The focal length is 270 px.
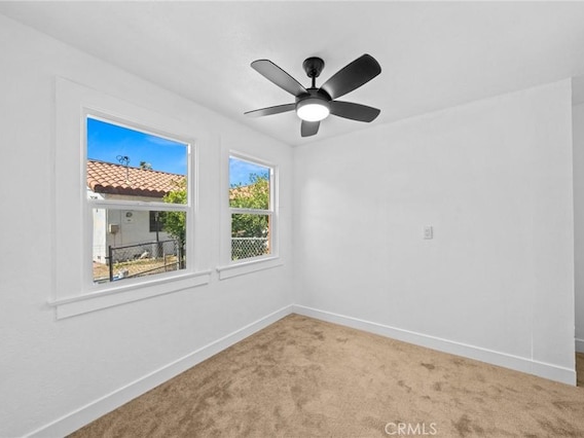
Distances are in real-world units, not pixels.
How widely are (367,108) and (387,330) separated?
2.39 meters

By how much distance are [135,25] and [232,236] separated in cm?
195

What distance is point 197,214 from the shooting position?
2.54 metres

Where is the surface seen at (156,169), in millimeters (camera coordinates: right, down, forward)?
(-1166, -433, 2349)

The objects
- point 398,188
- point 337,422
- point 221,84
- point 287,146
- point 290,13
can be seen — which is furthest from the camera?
point 287,146

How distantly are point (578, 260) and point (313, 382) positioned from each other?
9.26 ft

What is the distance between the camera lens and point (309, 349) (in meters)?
2.71

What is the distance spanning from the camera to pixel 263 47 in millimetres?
1723

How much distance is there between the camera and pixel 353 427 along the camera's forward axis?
66.8 inches

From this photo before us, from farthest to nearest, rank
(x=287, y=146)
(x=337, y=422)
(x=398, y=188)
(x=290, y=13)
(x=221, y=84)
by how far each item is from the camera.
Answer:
(x=287, y=146)
(x=398, y=188)
(x=221, y=84)
(x=337, y=422)
(x=290, y=13)

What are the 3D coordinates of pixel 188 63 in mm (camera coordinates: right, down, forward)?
(-731, -1110, 1921)

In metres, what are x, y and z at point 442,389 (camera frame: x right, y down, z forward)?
(1.18, 1.33, 2.02)

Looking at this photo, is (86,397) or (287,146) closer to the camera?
(86,397)

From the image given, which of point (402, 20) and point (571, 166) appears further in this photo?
point (571, 166)

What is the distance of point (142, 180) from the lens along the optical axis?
2.24 m

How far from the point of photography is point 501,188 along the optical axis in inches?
90.9

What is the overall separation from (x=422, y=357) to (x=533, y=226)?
1529 millimetres

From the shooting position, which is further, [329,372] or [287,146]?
[287,146]

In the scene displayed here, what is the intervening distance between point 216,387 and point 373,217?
228 centimetres

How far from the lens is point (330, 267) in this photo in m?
3.45

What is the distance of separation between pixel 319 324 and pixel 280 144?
7.90 feet

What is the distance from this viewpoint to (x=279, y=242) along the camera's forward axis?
360 centimetres

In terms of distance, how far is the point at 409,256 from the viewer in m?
2.82
